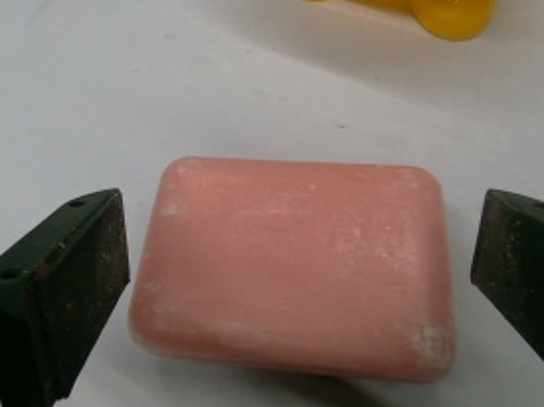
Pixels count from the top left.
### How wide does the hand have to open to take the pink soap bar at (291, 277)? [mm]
68 mm

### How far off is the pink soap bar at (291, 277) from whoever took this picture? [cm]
Close to 10.2 cm.

